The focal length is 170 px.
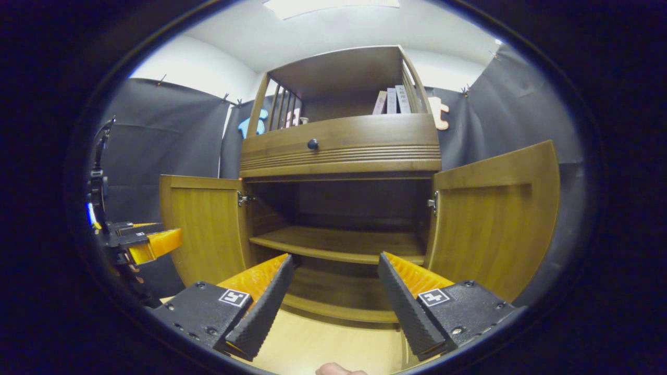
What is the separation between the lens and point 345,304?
46.8 cm

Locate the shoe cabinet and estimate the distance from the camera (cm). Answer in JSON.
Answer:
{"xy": [341, 200], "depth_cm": 65.8}

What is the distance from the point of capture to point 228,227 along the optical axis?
40.7 cm

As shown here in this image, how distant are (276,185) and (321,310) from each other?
1.772 feet

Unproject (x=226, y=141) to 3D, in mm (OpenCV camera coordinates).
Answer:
(-768, -399, 957)

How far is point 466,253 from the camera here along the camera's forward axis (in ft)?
0.54

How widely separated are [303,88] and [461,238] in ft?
2.93

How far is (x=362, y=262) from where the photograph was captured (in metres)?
0.36

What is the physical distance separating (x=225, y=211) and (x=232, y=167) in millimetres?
683

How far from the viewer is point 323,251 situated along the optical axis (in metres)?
0.41

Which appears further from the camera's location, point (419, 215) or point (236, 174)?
point (236, 174)

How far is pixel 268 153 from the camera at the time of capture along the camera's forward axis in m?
0.41

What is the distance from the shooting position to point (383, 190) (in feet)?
1.99

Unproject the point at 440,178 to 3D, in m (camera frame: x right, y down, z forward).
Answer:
(0.197, -0.028, 0.265)

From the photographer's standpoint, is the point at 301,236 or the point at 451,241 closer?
the point at 451,241

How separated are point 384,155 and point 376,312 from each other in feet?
1.83

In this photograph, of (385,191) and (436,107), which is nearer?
(385,191)

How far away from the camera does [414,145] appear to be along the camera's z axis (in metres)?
0.30

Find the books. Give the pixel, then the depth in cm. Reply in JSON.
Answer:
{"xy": [392, 100], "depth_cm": 55.6}
